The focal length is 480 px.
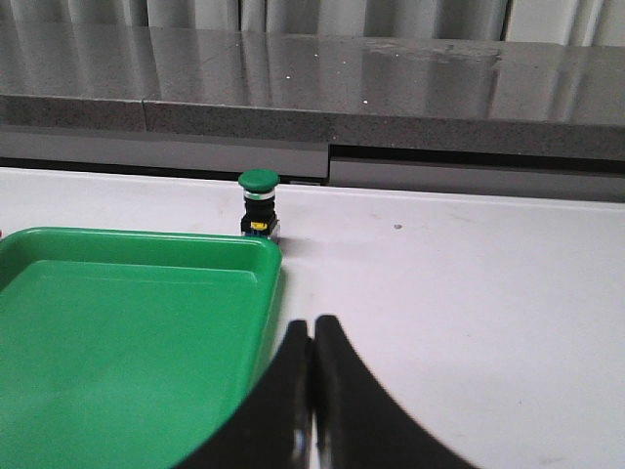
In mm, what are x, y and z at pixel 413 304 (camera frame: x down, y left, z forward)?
(69, -88, 408)

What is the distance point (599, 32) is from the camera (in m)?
1.047

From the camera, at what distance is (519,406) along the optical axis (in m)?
0.318

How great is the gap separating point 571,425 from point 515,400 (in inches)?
1.37

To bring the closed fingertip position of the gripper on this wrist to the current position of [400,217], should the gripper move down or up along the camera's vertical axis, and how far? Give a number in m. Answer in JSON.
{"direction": "up", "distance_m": 0.039}

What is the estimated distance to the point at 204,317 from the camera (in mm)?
387

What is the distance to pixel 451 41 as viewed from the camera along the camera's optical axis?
1017mm

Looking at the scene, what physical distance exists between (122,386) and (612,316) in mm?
385

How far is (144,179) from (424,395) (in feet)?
1.457

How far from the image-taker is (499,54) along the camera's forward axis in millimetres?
909

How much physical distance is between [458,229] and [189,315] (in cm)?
29.6

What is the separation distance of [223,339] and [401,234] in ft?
0.750

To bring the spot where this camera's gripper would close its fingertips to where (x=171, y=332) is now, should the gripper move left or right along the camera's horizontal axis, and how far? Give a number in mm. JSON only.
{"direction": "left", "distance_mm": 109}

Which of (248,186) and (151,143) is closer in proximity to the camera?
(248,186)

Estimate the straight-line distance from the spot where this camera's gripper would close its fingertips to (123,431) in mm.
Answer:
231

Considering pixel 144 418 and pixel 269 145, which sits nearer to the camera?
pixel 144 418

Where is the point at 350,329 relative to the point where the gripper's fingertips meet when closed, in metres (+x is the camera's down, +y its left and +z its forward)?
(0.052, -0.029, 0.262)

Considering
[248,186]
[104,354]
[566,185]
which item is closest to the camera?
[104,354]

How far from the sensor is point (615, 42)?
1.057m

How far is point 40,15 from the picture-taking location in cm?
106.9

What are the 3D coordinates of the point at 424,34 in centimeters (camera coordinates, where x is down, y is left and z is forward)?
(-44.3, -27.0, 113.7)

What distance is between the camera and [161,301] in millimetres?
402

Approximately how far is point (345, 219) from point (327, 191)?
72mm

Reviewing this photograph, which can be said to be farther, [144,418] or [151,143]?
[151,143]

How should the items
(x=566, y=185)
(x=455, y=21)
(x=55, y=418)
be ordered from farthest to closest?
(x=455, y=21) → (x=566, y=185) → (x=55, y=418)

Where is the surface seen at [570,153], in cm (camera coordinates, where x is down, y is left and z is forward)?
(-7.8, -29.5, 54.8)

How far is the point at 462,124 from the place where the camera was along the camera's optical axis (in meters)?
0.544
